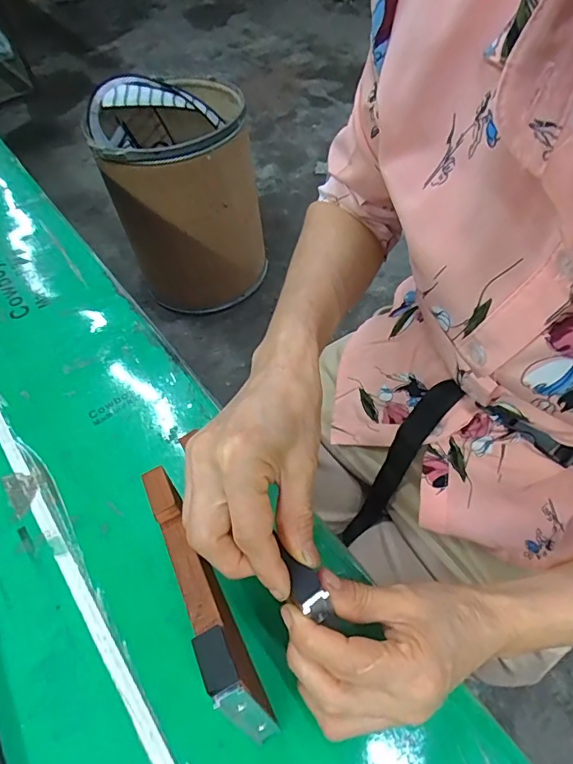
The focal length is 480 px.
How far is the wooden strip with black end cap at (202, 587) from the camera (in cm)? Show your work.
Edge pixels: (142, 474), (257, 742)
True size ≈ 16.2 cm
Apparent size = √((257 - 142)² + (742 - 474)²) = 292 px
Distance from the camera = focal length · true size / apparent size = 480 · 16.2 / 292 = 26.6 cm
